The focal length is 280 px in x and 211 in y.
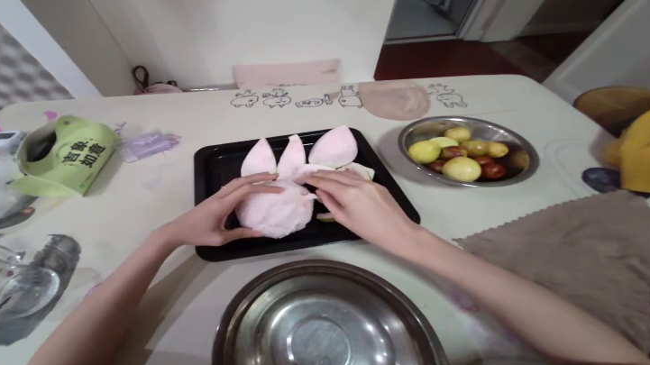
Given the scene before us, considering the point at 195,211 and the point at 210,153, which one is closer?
the point at 195,211

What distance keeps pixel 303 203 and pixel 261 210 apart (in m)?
0.057

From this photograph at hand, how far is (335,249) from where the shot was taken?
1.413 feet

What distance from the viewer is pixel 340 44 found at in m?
1.055

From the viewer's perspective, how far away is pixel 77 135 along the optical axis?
0.466 meters

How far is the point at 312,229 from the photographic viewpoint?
1.418 ft

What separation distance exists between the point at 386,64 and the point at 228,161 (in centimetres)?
246.3

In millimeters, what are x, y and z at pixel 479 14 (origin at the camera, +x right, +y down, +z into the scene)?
(1160, -1726, 2320)

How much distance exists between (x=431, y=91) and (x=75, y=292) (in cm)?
85.8

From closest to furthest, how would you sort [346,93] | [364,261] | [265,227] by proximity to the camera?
[265,227]
[364,261]
[346,93]

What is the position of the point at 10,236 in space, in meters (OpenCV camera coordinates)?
(-0.540, 0.128, 0.402)

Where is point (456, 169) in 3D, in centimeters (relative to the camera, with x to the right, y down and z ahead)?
(18.9, -2.9, 47.2)

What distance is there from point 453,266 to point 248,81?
1110 mm

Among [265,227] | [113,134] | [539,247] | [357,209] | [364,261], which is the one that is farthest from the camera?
[113,134]

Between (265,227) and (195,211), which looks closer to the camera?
(195,211)

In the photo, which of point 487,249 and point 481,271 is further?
point 487,249

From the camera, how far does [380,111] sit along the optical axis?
0.659 m

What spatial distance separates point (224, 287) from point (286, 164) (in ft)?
0.896

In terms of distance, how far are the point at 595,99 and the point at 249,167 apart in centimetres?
77.2

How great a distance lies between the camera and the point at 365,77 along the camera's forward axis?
1.202 metres

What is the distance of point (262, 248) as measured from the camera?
1.340 feet

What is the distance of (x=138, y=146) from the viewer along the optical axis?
516mm

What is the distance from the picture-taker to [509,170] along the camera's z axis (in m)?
0.529
